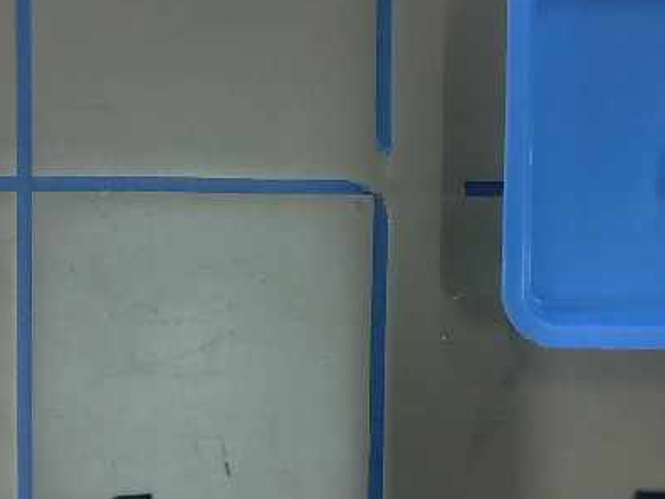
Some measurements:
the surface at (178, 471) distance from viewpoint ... 538 millimetres
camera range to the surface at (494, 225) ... 524 millimetres
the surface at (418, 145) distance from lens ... 519 millimetres
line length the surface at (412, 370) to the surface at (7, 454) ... 282 millimetres
